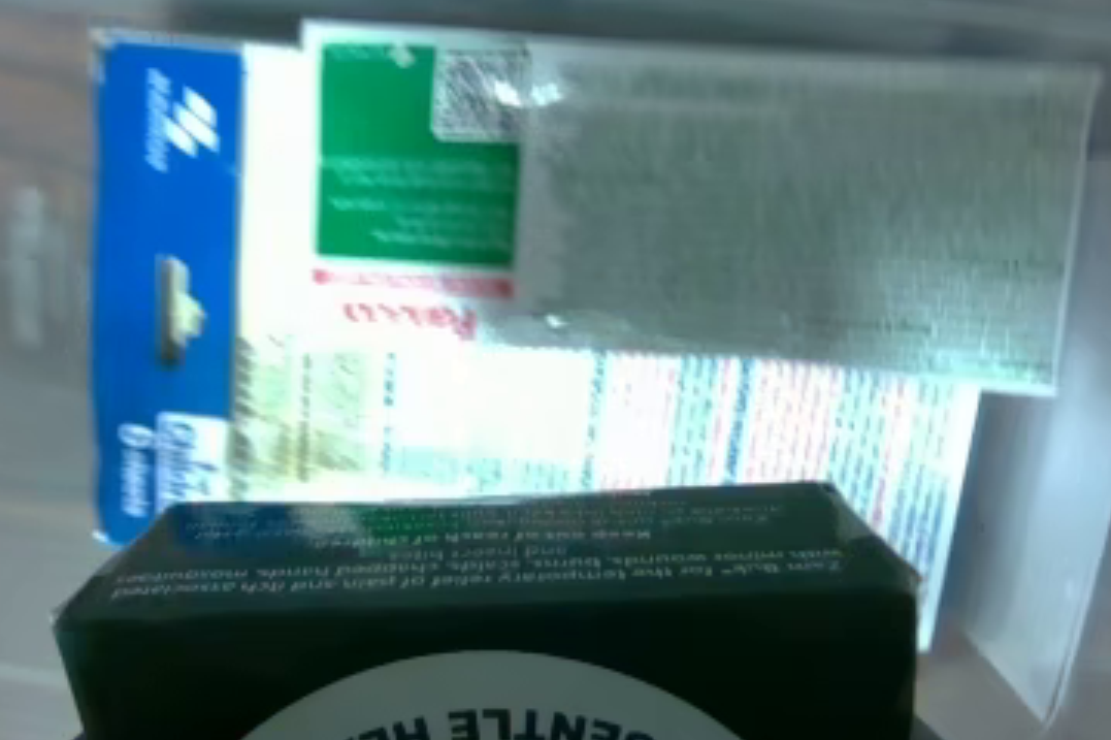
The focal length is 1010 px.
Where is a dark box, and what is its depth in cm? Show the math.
Pixel: (502, 732)
Opposite edges: (88, 732), (908, 732)
Apparent span = 908 - 88 = 820 px
Physical span: about 6.0 cm
Depth = focal length * physical span / apparent span = 1010 * 6.0 / 820 = 7.4 cm
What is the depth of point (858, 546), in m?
0.077
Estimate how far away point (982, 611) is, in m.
0.227
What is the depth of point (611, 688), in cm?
7.2
